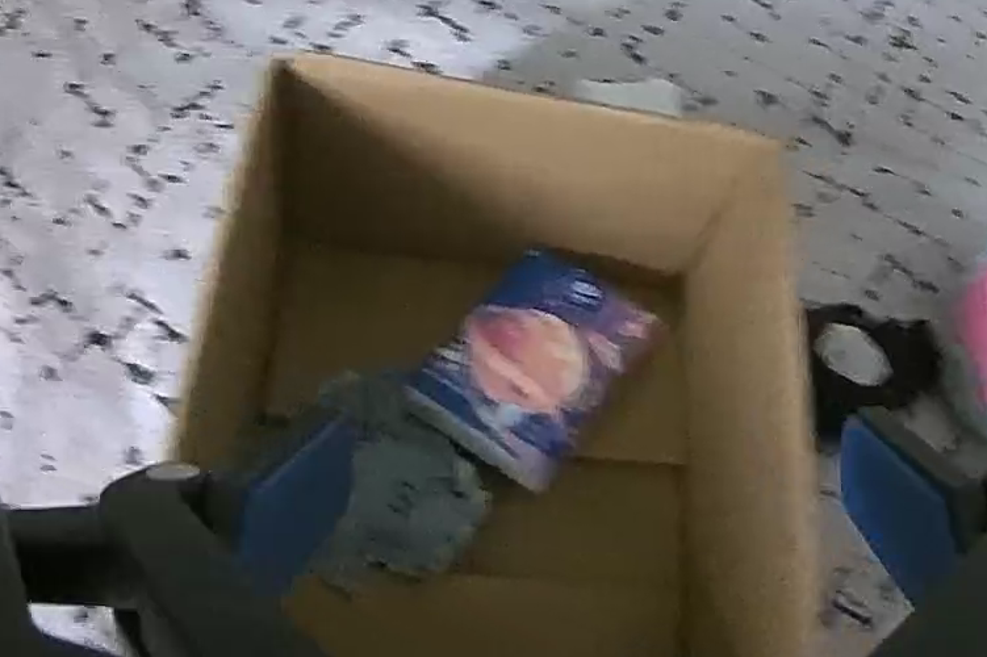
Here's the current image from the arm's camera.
- Toward the blue tissue pack in the image: is the cardboard box at <387, 195> moved up or down? Format: JSON
- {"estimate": "down"}
- I need to know whether the blue tissue pack is too wide for fingers that open to 0.02 m. Is it? Format: JSON
- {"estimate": true}
